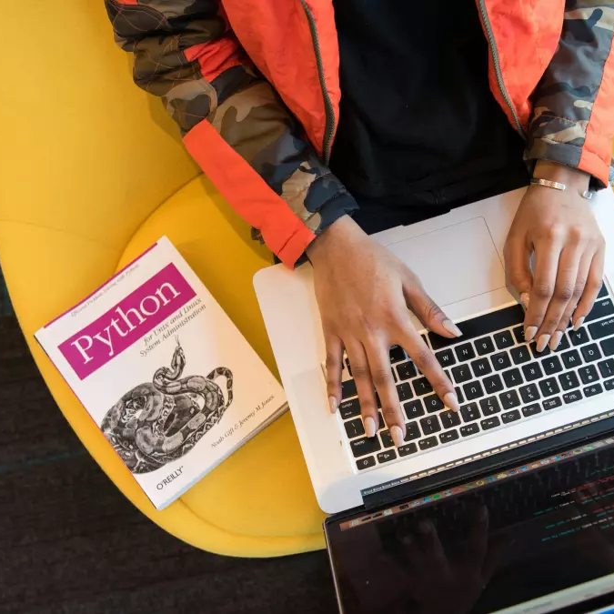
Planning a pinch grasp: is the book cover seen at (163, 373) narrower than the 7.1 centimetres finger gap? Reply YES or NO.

NO

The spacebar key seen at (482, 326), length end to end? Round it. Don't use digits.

nine centimetres

